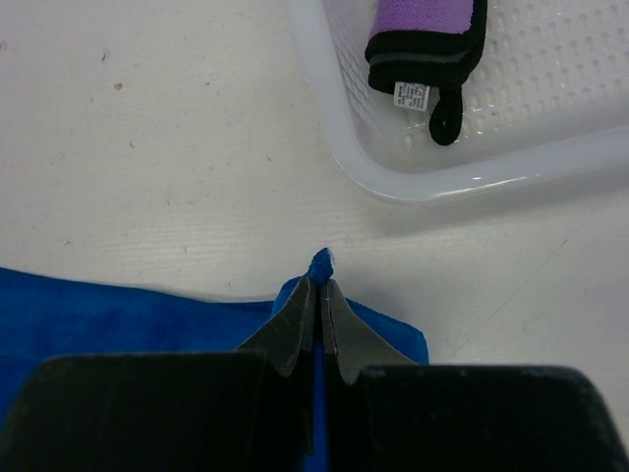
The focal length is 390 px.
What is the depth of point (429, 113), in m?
0.25
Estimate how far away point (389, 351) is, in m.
0.08
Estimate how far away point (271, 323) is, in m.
0.10
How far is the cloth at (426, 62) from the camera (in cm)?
22.2
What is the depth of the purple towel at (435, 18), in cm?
20.9
